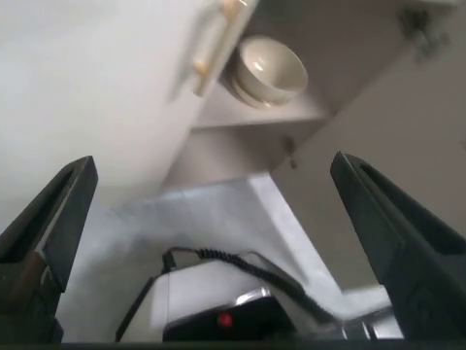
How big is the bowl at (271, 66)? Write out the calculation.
Real span ≈ 14.9 cm
Edges: (266, 105), (275, 40)
Apparent span = √((275 - 266)² + (105 - 40)²) = 66 px
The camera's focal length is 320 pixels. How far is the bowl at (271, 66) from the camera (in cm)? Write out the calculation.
Distance = focal length × real span / apparent span = 320 × 14.9 / 66 = 72.2 cm
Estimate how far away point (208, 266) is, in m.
0.664
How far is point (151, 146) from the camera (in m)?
0.582
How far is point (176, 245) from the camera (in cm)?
92.1
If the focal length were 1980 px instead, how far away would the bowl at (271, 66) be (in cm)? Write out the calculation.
Distance = focal length × real span / apparent span = 1980 × 14.9 / 66 = 447.0 cm
